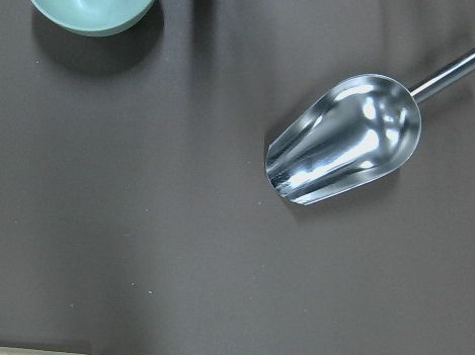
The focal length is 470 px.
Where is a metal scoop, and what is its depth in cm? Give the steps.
Location: (359, 132)
Edges: (278, 193), (455, 60)
Apparent size = sqrt((455 - 278)^2 + (193 - 60)^2) = 221 px
Real size ≈ 20.3 cm
Distance from the camera = focal length * real size / apparent size = 470 * 20.3 / 221 = 43.2 cm
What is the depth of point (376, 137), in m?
0.454
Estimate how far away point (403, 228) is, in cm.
47.5
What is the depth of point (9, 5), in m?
0.484
